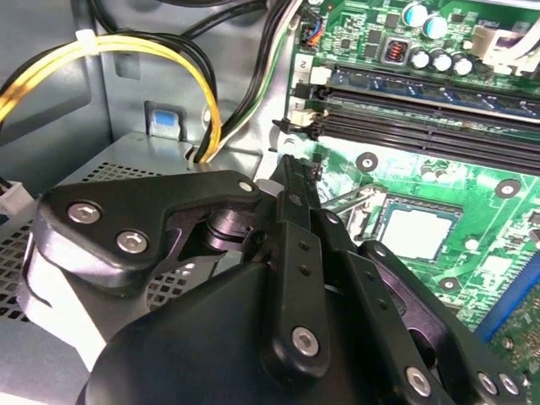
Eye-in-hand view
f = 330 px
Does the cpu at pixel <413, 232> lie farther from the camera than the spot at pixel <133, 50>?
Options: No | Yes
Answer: Yes
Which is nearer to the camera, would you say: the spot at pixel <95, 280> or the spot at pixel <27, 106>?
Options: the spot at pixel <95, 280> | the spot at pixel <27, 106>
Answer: the spot at pixel <95, 280>
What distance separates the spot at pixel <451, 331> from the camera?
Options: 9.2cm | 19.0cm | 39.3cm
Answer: 9.2cm
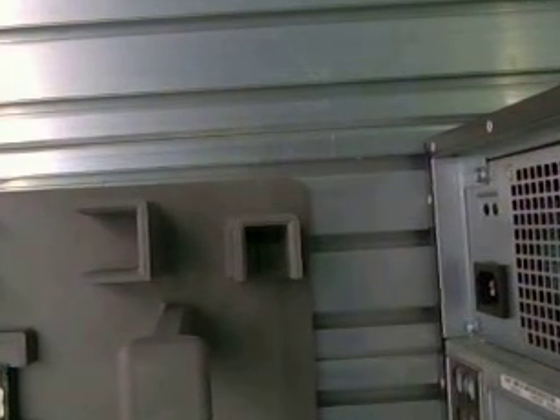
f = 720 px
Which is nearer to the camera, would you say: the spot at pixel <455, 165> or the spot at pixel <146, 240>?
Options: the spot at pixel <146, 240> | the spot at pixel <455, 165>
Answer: the spot at pixel <146, 240>
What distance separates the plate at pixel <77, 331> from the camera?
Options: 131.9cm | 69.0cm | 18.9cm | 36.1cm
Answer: 36.1cm
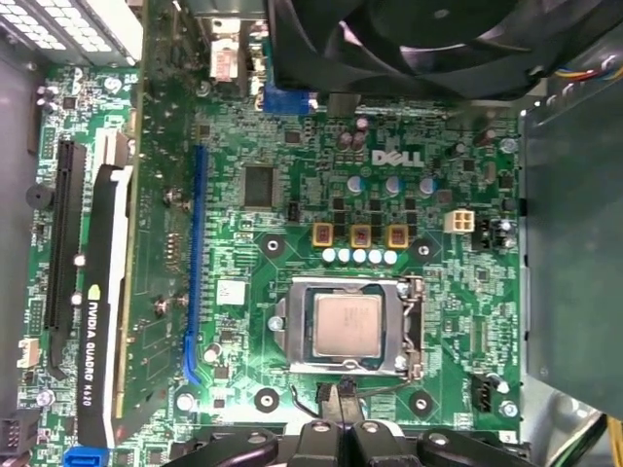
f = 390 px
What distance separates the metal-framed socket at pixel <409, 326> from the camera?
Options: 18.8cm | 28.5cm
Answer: 18.8cm
